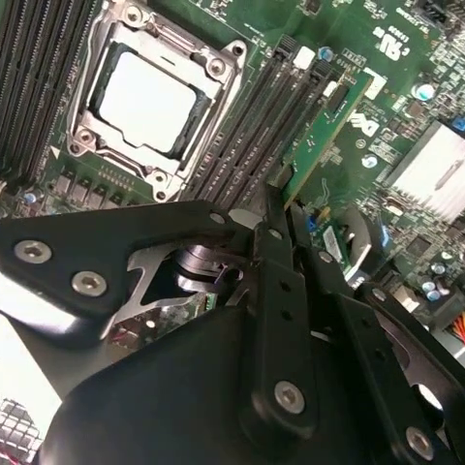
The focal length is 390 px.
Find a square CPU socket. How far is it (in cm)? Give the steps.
Position in the image: (150, 98)
Edge pixels: (108, 84), (182, 128)
Span in the image = sqrt((182 - 108)^2 + (128 - 84)^2) = 86 px
Actual span: about 4.4 cm
Distance = focal length * actual span / span in the image = 390 * 4.4 / 86 = 20.0 cm
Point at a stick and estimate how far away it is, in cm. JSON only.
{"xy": [324, 135], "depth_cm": 15.6}
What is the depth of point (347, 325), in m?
0.092
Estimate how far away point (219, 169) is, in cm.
22.2
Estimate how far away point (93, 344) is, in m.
0.074
